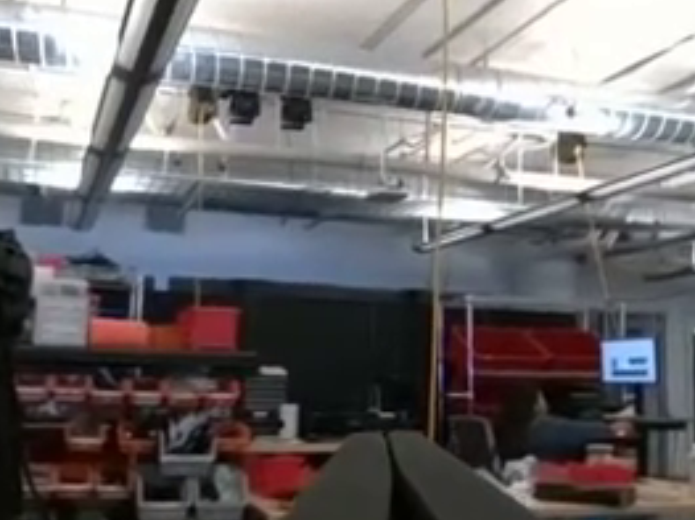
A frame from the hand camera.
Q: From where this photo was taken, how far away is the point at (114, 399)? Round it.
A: It's 2.19 metres away.
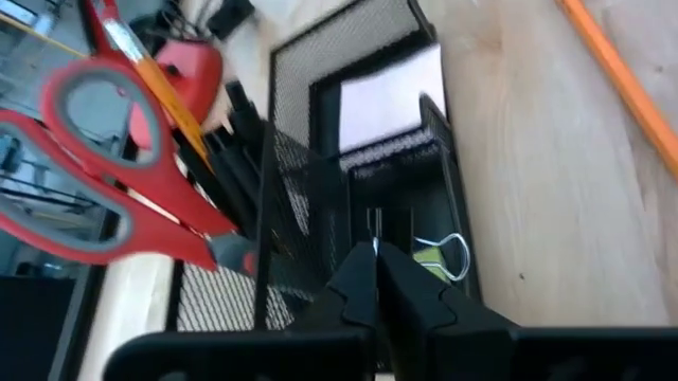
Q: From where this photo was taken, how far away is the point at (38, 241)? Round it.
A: It's 0.13 metres away.
